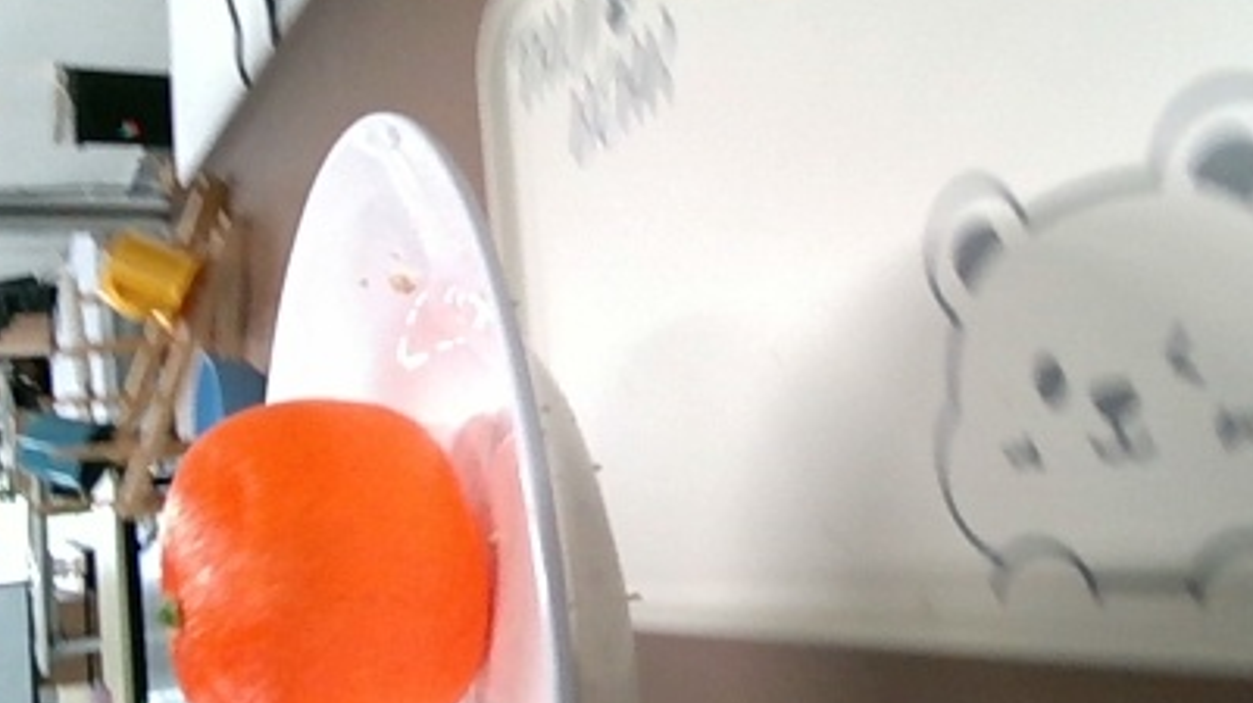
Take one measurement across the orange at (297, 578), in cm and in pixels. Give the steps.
Real size ≈ 5.9 cm
Endpoints: (170, 597), (488, 551)
Apparent size = √((488 − 170)² + (597 − 551)²) = 321 px
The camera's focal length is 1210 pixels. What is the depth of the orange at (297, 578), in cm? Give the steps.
Distance = focal length × real size ÷ apparent size = 1210 × 5.9 ÷ 321 = 22.2 cm
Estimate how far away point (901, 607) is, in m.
0.324
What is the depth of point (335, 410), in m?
0.241
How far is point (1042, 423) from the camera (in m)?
0.280
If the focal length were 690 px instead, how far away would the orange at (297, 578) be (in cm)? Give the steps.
Distance = focal length × real size ÷ apparent size = 690 × 5.9 ÷ 321 = 12.7 cm
